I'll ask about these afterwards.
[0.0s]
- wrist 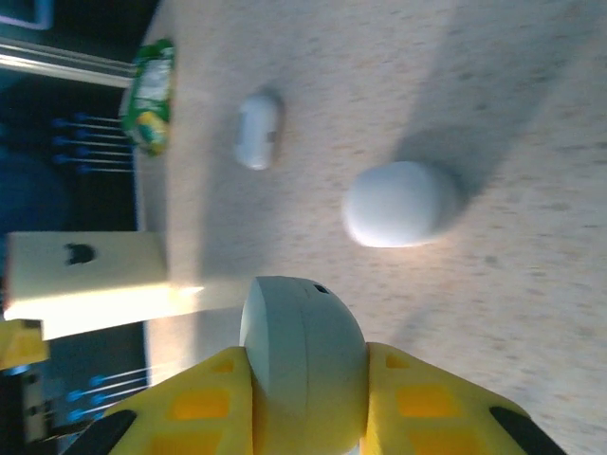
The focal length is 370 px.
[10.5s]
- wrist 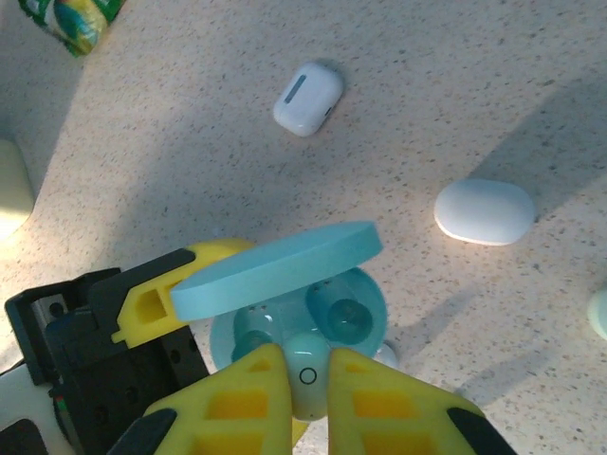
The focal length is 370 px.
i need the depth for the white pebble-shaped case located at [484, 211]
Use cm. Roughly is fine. 23
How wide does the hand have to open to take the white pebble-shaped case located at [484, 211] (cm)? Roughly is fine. 4
